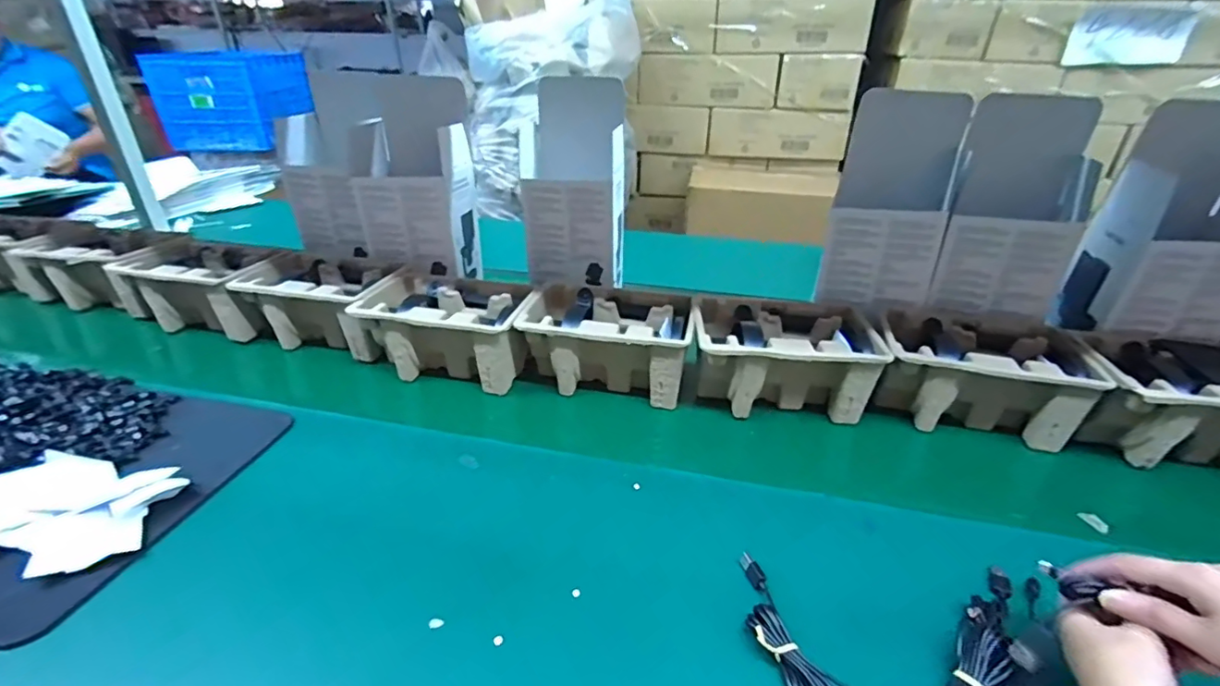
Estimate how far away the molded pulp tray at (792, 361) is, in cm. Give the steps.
Edges: (698, 347), (893, 358)
Physical span ≈ 25.8 cm
Span in the image = sqrt((893 - 698)^2 + (358 - 347)^2) = 195 px
Focal length ≈ 530 px
Distance from the camera = focal length * physical span / span in the image = 530 * 25.8 / 195 = 70.1 cm
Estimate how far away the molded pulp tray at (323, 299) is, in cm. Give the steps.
Edges: (226, 286), (399, 266)
Physical span ≈ 27.2 cm
Span in the image = sqrt((399 - 226)^2 + (286 - 266)^2) = 174 px
Distance from the camera = focal length * physical span / span in the image = 530 * 27.2 / 174 = 82.9 cm
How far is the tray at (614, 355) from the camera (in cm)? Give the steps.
Edges: (514, 319), (692, 341)
Physical span ≈ 24.3 cm
Span in the image = sqrt((692 - 514)^2 + (341 - 319)^2) = 179 px
Distance from the camera = focal length * physical span / span in the image = 530 * 24.3 / 179 = 71.9 cm
